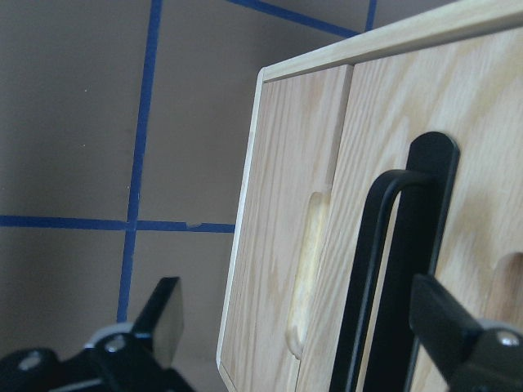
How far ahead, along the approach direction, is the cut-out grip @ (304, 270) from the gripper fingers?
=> Approx. 12.3 centimeters
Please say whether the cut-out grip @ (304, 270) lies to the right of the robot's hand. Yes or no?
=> Yes
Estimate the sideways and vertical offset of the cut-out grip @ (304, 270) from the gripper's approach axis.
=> 1.3 centimeters to the right / 4.5 centimeters down
